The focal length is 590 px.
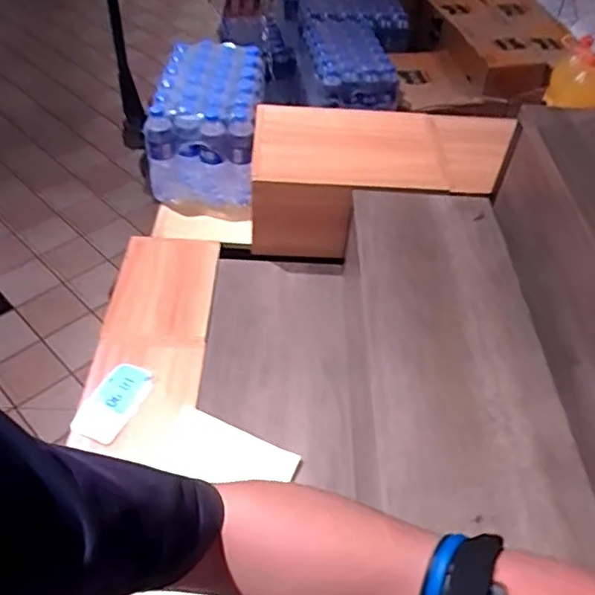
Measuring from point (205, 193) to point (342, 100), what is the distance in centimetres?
62.7

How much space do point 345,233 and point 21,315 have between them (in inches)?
56.97

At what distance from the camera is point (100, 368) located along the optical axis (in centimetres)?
111.0

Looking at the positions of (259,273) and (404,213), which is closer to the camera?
(404,213)

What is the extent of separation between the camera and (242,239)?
1330 mm

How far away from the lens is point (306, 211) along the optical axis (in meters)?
1.242

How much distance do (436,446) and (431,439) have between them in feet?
0.035

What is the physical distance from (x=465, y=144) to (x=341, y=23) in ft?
3.383

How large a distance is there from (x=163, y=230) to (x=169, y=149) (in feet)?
0.613

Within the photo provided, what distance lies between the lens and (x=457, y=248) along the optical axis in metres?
1.015

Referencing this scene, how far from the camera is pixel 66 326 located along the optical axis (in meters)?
2.144

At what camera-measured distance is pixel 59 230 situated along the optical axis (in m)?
2.648

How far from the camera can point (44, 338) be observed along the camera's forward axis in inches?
83.57

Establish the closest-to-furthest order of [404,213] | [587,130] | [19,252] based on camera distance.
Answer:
[587,130] < [404,213] < [19,252]

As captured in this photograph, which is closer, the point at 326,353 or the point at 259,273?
the point at 326,353

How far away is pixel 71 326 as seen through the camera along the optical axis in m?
2.141

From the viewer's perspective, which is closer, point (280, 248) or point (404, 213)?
point (404, 213)

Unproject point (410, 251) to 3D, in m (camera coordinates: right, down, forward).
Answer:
(0.197, -0.081, 1.025)

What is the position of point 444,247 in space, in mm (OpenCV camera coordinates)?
(255, -87, 1020)

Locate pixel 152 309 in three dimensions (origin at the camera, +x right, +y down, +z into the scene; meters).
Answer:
(-0.307, 0.024, 1.244)

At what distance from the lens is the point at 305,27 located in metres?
2.005

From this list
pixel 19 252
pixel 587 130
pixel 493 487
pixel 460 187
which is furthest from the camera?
pixel 19 252

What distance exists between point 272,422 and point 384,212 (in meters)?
0.425
